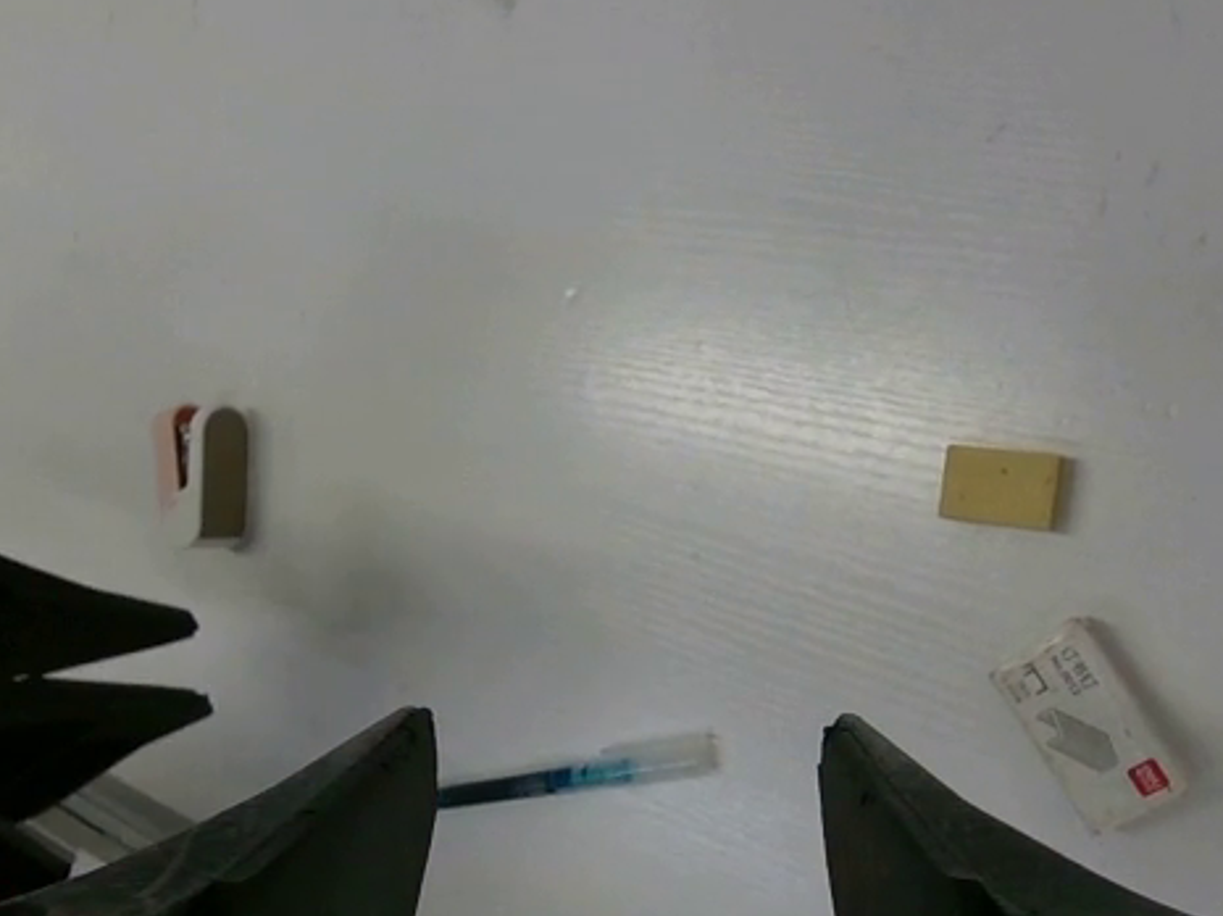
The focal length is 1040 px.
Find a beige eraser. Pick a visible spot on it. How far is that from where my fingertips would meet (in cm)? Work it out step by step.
Where the fingertips would meet: at (624, 736), depth ≈ 14.9 cm
Beige eraser: at (995, 485), depth ≈ 29.8 cm
Forward = object depth − fingertip depth = 29.8 − 14.9 = 14.9 cm
Right of the fingertips ≈ 10.1 cm
Down from the fingertips ≈ -5.3 cm
Distance = √(forward² + right² + down²) = √(14.9² + 10.1² + (-5.3)²) = 18.8 cm
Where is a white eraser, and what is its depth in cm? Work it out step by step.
Location: (1111, 762)
Opposite edges: (1039, 647), (1145, 811)
Size in the image = √((1145 − 1039)² + (811 − 647)²) = 195 px
True size ≈ 5.2 cm
Depth = focal length × true size ÷ size in the image = 1040 × 5.2 ÷ 195 = 27.7 cm
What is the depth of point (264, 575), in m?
0.472
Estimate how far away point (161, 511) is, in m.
0.468
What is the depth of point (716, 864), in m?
0.367
